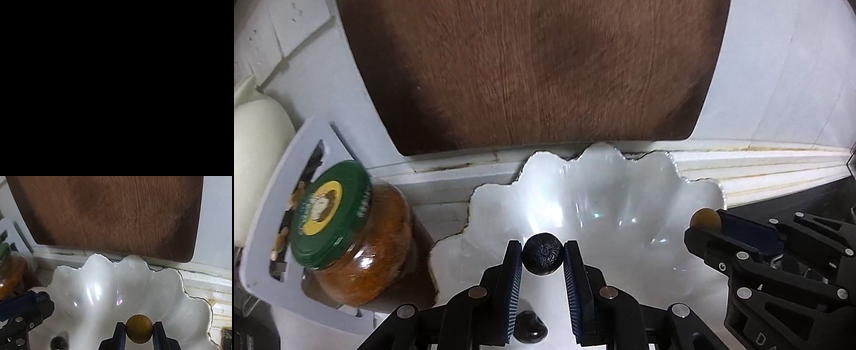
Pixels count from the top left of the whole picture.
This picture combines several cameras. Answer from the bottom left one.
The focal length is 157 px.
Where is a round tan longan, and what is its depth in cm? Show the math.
Position in the image: (139, 328)
Edges: (139, 314), (139, 344)
Size in the image = 344 - 314 = 30 px
Actual size ≈ 2.3 cm
Distance = focal length × actual size / size in the image = 157 × 2.3 / 30 = 12.0 cm
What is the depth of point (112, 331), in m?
0.223
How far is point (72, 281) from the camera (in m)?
0.233
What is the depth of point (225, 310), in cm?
22.6
